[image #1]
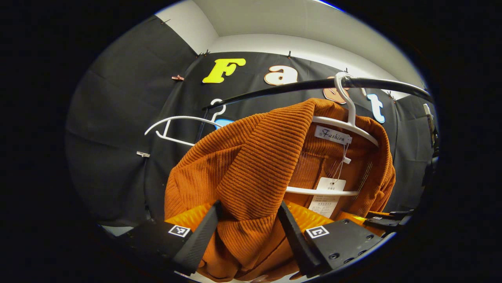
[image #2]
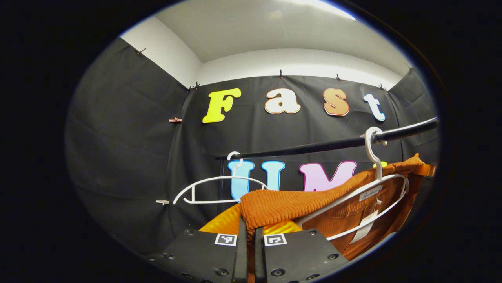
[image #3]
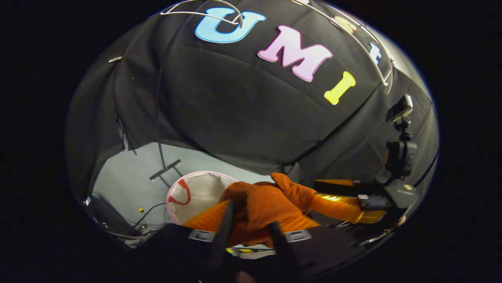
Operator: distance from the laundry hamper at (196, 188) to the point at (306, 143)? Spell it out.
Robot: ninety-two centimetres
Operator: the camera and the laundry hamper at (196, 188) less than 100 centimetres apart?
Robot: yes
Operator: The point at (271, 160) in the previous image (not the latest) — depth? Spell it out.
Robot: sixty-nine centimetres
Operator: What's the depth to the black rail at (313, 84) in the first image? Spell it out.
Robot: sixteen centimetres
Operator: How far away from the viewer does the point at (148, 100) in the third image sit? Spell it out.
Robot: sixty-five centimetres
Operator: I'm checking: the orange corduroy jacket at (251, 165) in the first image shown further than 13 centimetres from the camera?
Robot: no
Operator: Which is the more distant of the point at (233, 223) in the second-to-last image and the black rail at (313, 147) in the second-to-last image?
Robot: the black rail at (313, 147) in the second-to-last image
